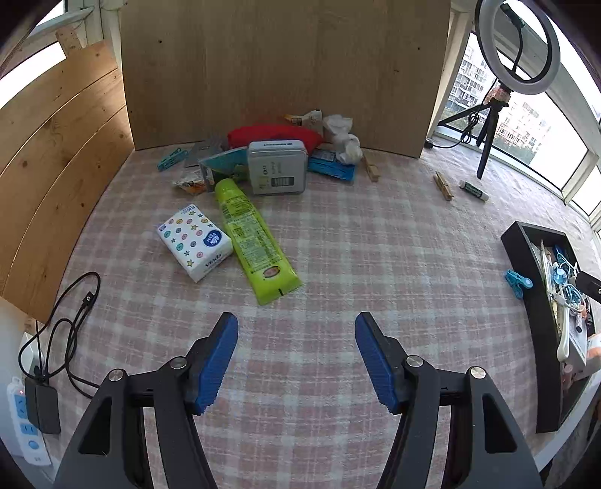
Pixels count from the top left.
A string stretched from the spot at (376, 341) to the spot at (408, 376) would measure 0.9 inches.
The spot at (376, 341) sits 3.4 inches from the camera.
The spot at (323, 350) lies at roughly 7.5 inches from the camera.
